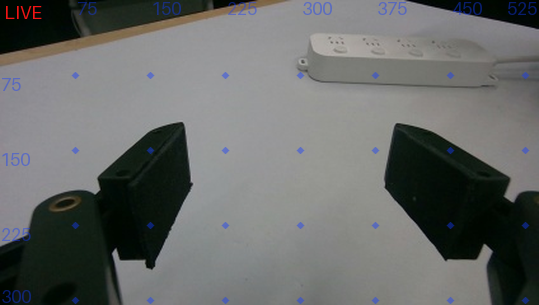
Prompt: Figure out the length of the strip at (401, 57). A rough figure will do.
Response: 21 centimeters.

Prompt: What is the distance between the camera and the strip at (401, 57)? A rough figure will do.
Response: 30 centimeters.

